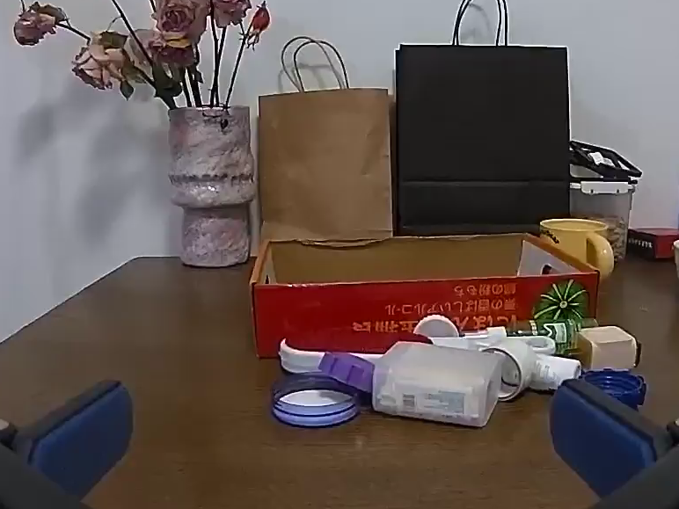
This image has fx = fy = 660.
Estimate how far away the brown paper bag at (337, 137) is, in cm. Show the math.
True size: about 20.8 cm
Opposite edges: (259, 139), (390, 137)
Size in the image = sqrt((390 - 259)^2 + (139 - 137)^2) = 131 px
Distance from the camera = focal length * true size / size in the image = 660 * 20.8 / 131 = 104.8 cm
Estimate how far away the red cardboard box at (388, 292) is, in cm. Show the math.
True size: about 33.0 cm
Opposite edges: (253, 300), (598, 281)
Size in the image = sqrt((598 - 253)^2 + (300 - 281)^2) = 346 px
Distance from the camera = focal length * true size / size in the image = 660 * 33.0 / 346 = 62.9 cm
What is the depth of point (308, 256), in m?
0.820
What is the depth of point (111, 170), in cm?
108.8
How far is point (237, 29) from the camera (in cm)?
103.7
